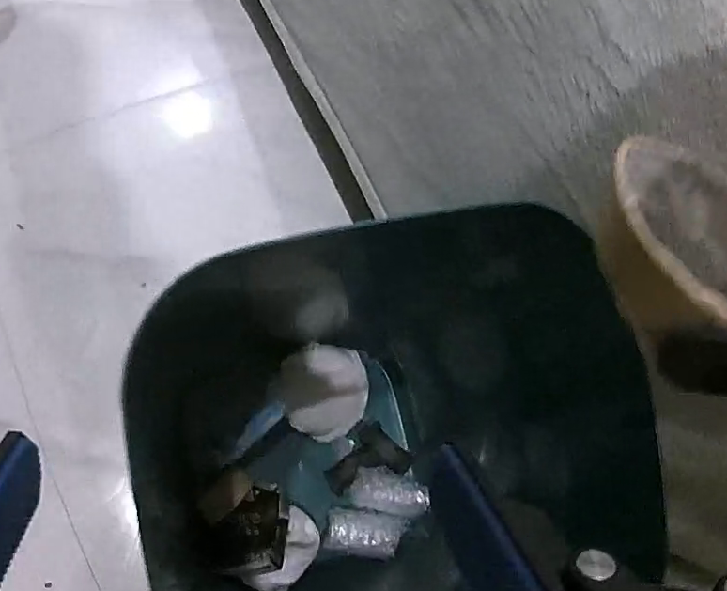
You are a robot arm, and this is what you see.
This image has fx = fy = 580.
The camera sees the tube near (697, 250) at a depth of 0.135 m.
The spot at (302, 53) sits 0.436 m from the camera.
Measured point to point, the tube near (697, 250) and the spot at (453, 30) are 0.187 m apart.
